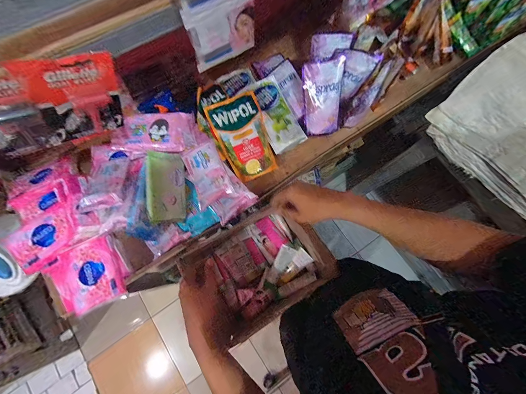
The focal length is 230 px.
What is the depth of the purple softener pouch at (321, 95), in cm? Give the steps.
Opposite edges: (324, 61), (324, 135)
Actual size ≈ 20.4 cm
Size in the image = 135 − 61 = 74 px
Distance = focal length × actual size ÷ size in the image = 230 × 20.4 ÷ 74 = 63.4 cm
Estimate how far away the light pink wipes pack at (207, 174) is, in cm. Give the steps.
Opposite edges: (193, 147), (220, 198)
Actual size ≈ 14.4 cm
Size in the image = √((220 − 193)² + (198 − 147)²) = 58 px
Distance = focal length × actual size ÷ size in the image = 230 × 14.4 ÷ 58 = 57.1 cm
